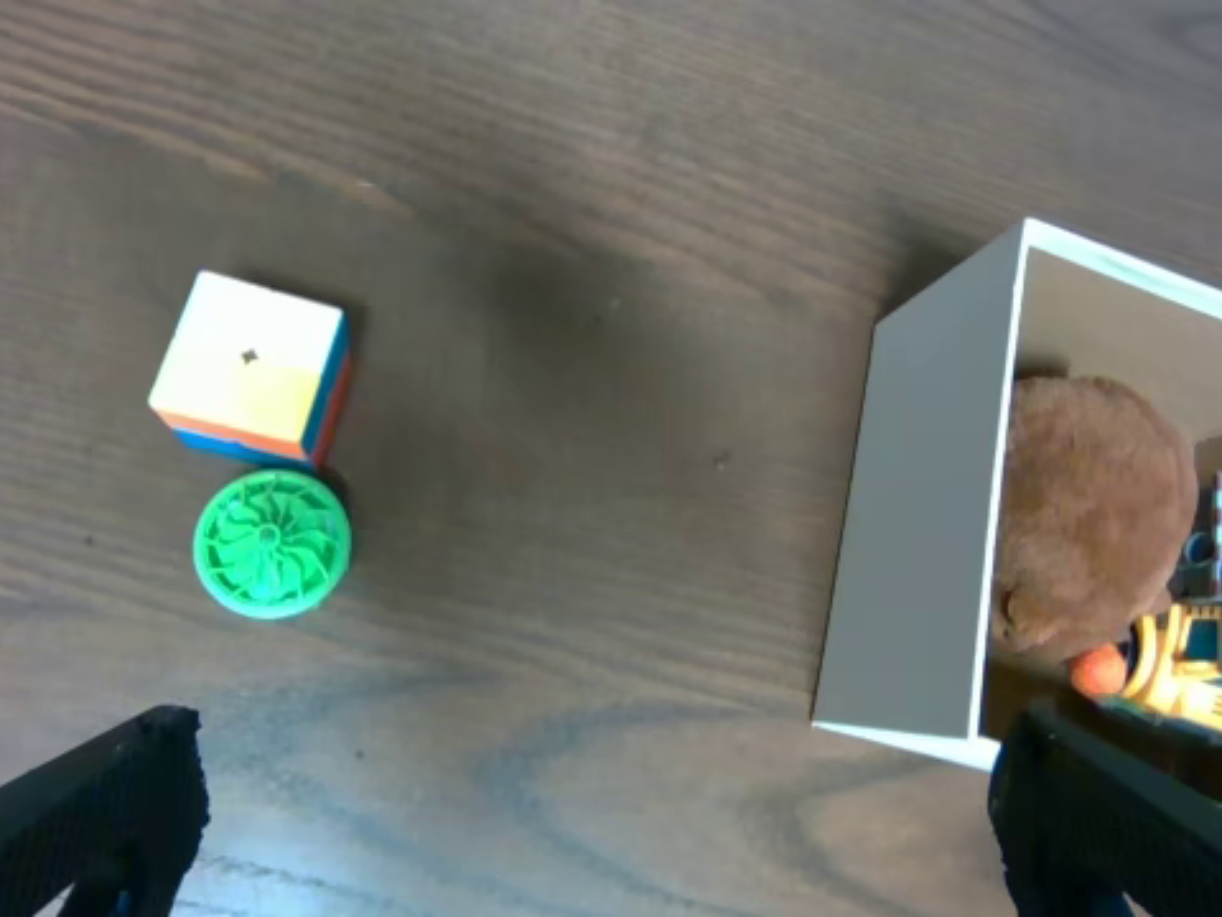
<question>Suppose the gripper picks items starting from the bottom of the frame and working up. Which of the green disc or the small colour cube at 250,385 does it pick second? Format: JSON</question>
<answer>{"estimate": "the small colour cube"}</answer>
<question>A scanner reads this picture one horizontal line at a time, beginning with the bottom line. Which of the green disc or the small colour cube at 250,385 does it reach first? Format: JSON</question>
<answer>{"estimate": "the green disc"}</answer>
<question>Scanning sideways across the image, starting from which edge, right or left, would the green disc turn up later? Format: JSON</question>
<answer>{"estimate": "right"}</answer>
